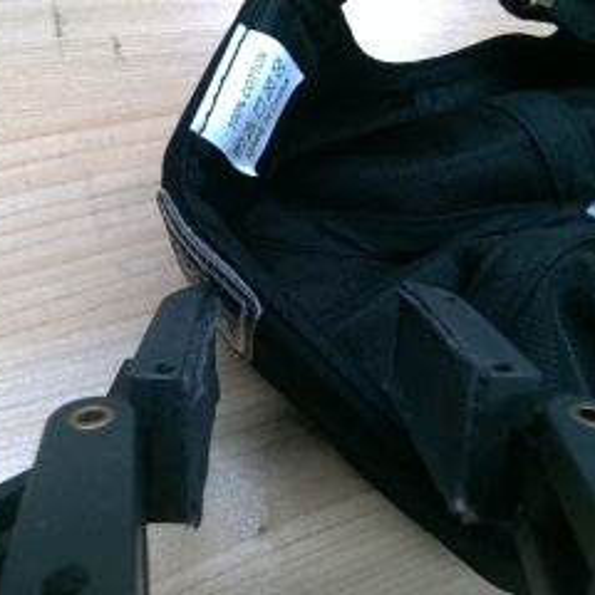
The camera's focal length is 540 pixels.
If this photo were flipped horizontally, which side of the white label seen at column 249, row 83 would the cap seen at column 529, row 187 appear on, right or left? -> left
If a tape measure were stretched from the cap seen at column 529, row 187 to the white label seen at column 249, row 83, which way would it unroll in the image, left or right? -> left
